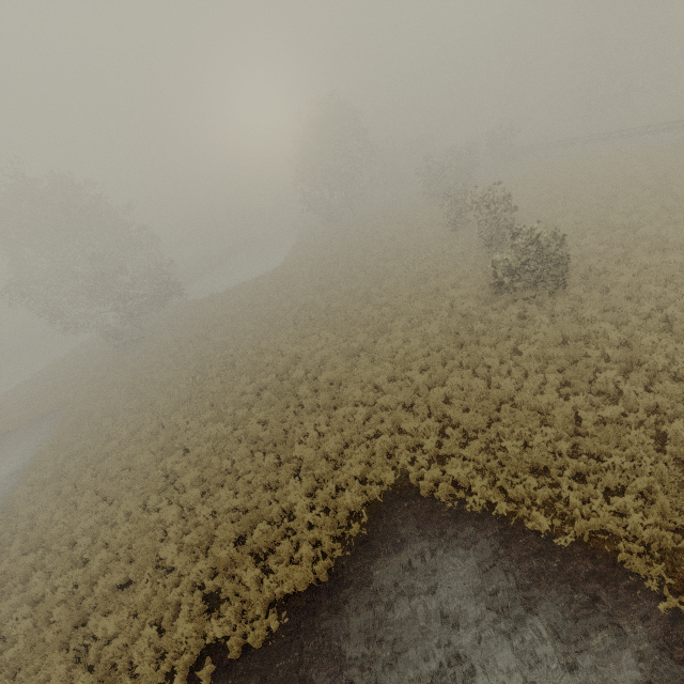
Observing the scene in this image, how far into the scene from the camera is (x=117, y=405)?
2406cm

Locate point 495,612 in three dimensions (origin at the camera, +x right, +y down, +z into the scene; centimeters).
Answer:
(310, 548, 692)

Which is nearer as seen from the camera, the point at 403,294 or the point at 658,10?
the point at 403,294

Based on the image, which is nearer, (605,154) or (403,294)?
(403,294)

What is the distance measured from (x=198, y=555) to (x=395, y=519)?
6406 mm

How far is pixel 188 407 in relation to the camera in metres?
19.8

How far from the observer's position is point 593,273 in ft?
48.8

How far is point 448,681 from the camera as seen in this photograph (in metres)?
6.38

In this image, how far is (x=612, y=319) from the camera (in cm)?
1173

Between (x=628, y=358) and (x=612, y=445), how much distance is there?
3.28 m

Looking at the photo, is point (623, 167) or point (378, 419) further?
point (623, 167)

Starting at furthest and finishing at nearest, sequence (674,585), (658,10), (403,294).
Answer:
(658,10) → (403,294) → (674,585)

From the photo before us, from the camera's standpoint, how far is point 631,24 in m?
33.3

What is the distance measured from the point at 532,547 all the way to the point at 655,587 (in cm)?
200

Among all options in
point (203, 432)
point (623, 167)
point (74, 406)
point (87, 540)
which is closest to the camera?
point (87, 540)

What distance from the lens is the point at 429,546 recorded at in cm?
842

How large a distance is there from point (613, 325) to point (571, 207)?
13245 millimetres

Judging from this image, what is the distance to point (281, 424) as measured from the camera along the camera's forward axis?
1438 cm

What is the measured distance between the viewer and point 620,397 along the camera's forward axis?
958 cm
